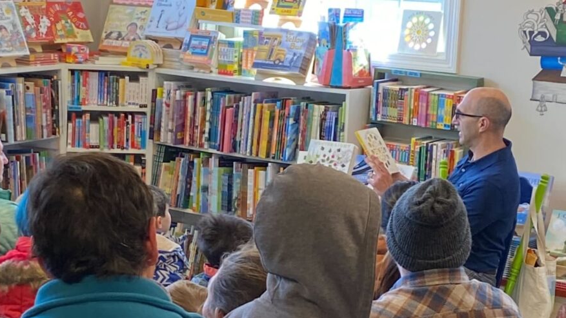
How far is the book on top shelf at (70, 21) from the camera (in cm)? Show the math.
Edge pixels: (47, 0), (92, 41)
Actual size ≈ 38.4 cm
Size in pixels = sqrt((92 - 47)^2 + (41 - 0)^2) = 61 px
Focal length ≈ 870 px
Depth = focal length * actual size / size in pixels = 870 * 38.4 / 61 = 547.7 cm
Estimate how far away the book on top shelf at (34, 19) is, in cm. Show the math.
Edge pixels: (30, 0), (39, 43)
Actual size ≈ 26.4 cm
Size in pixels = sqrt((39 - 30)^2 + (43 - 0)^2) = 44 px
Depth = focal length * actual size / size in pixels = 870 * 26.4 / 44 = 522.0 cm
